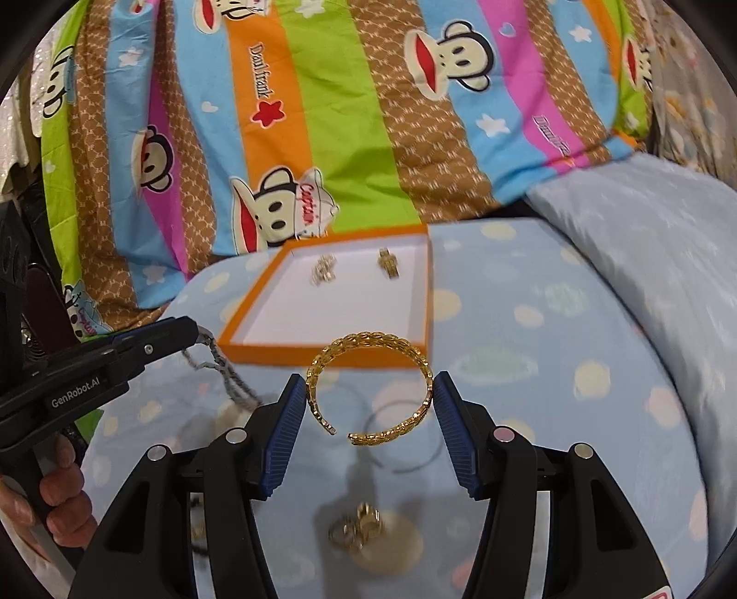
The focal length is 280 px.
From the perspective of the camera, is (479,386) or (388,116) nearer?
(479,386)

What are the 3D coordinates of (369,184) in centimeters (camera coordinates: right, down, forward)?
(-0.2, -22.7, 48.2)

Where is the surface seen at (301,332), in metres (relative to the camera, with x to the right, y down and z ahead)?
(-0.073, 0.024, 0.295)

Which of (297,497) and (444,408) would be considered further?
(297,497)

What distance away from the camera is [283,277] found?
0.39 metres

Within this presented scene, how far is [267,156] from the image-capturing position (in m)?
0.46

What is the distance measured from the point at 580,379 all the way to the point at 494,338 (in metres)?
0.09

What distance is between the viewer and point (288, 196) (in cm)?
49.0

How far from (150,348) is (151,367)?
281 millimetres

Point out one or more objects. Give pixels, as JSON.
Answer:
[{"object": "gold open bangle", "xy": [368, 343]}]

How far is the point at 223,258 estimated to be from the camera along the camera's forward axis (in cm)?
52.3

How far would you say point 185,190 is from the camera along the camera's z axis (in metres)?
0.53

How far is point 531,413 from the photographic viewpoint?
17.3 centimetres

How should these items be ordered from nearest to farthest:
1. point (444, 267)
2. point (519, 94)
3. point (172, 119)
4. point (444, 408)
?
point (444, 408) → point (444, 267) → point (519, 94) → point (172, 119)

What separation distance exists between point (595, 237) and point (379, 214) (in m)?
0.35

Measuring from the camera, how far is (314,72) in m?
0.41

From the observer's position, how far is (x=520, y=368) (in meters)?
0.20

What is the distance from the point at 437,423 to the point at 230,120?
61.1 centimetres
